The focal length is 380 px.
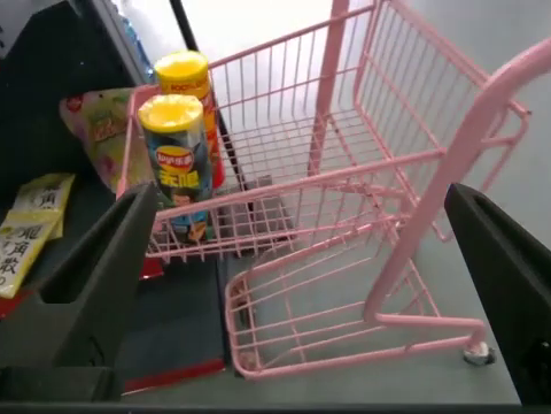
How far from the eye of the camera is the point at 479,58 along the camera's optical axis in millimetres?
1845

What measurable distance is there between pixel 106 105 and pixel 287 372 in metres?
0.700

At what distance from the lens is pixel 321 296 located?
111.6 cm

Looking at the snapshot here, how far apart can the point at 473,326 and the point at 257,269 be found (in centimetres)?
56.2

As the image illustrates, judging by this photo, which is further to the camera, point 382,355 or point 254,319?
point 254,319

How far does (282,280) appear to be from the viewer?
1144 millimetres

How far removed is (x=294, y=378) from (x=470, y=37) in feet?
6.333

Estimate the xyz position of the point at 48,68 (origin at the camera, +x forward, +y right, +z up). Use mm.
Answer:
(689, -420, 256)

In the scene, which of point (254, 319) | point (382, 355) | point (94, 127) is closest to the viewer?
point (94, 127)

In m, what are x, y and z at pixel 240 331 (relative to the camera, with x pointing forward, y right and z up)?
(0.997, -0.094, -0.331)

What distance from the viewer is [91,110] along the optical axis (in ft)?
2.313

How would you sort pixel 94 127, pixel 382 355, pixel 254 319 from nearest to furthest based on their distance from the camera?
pixel 94 127 < pixel 382 355 < pixel 254 319

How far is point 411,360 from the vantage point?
0.990 meters

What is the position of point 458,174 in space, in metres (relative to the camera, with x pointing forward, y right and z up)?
(0.402, 0.194, 0.034)

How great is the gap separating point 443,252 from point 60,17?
114.0cm

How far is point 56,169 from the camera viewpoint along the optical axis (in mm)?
850

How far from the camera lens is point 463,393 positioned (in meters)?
0.926

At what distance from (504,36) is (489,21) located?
0.589ft

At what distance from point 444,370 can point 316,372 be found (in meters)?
0.327

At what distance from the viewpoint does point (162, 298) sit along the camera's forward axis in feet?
3.464

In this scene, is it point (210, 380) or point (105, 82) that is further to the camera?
point (210, 380)

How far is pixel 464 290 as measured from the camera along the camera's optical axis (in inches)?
43.19

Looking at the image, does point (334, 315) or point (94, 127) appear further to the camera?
point (334, 315)
